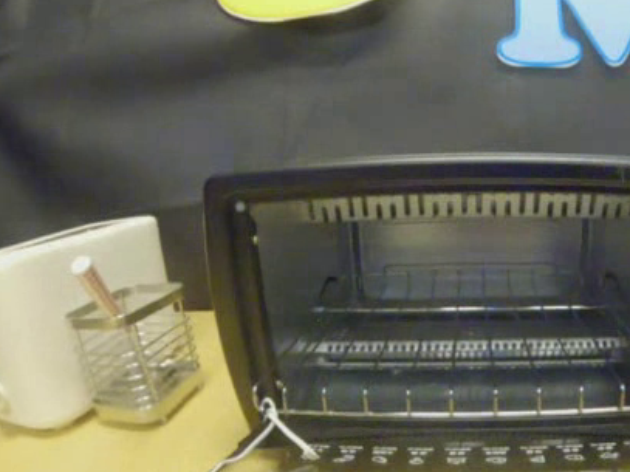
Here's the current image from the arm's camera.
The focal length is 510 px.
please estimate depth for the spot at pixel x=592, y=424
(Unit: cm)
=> 25.3 cm
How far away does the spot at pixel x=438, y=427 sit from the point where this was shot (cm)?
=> 29.3 cm
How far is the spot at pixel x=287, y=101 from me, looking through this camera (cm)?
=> 67.9 cm
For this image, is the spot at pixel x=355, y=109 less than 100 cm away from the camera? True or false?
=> True
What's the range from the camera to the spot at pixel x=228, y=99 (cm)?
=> 69.7 cm
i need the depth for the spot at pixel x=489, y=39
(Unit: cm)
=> 60.5 cm
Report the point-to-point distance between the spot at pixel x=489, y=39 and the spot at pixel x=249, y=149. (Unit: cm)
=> 36.9 cm
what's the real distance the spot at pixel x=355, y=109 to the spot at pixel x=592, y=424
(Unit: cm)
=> 53.7 cm
